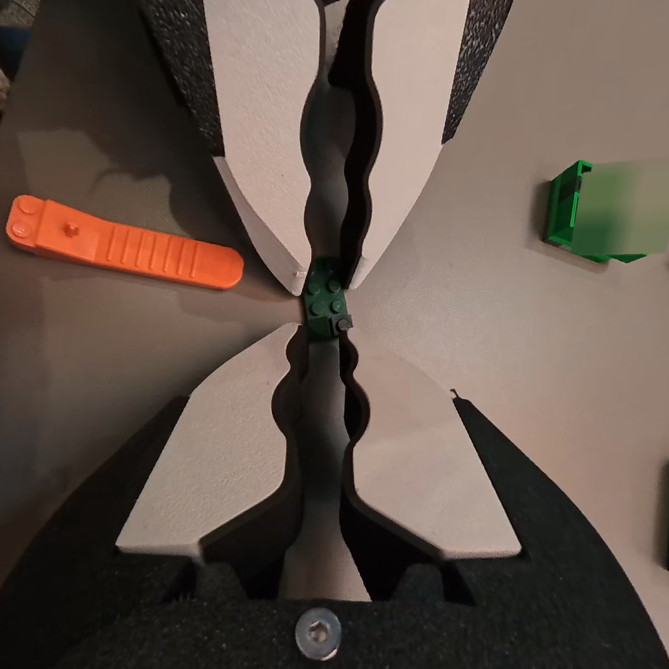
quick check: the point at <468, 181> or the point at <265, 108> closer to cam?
I'd say the point at <265, 108>.

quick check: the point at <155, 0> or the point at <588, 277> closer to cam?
I'd say the point at <155, 0>.

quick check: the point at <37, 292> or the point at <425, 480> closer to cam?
I'd say the point at <425, 480>.

